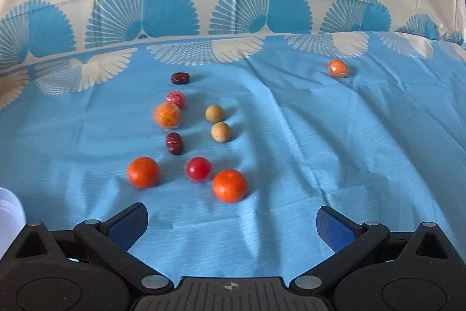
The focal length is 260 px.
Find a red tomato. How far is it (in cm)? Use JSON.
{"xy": [198, 169], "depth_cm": 28.6}
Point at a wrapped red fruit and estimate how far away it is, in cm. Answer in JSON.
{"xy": [176, 98], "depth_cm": 38.3}
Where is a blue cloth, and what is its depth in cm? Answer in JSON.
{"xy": [339, 156], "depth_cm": 31.7}
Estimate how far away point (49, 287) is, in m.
0.05
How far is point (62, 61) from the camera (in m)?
0.51
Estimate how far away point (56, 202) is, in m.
0.27
